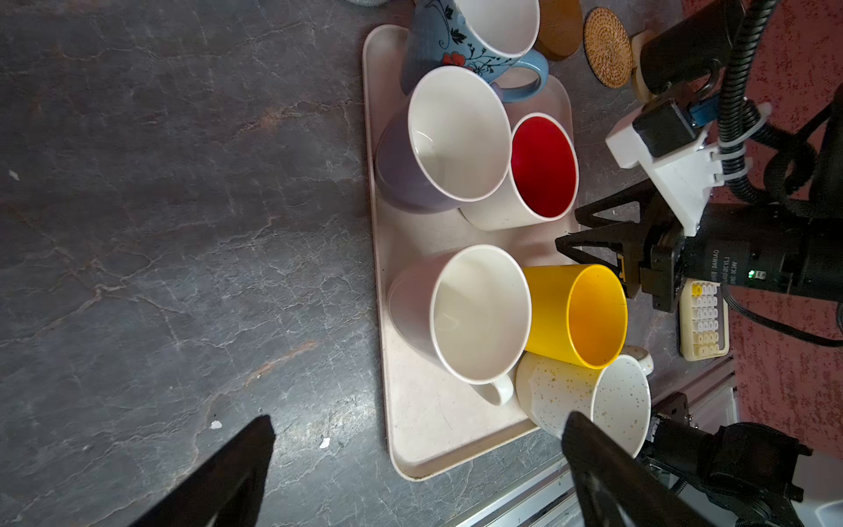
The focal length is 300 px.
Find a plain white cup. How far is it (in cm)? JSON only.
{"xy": [475, 330], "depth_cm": 23.9}
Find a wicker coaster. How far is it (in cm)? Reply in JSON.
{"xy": [604, 34], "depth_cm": 42.7}
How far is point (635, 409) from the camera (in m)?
0.285
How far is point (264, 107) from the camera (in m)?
0.230
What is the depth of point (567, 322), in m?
0.241
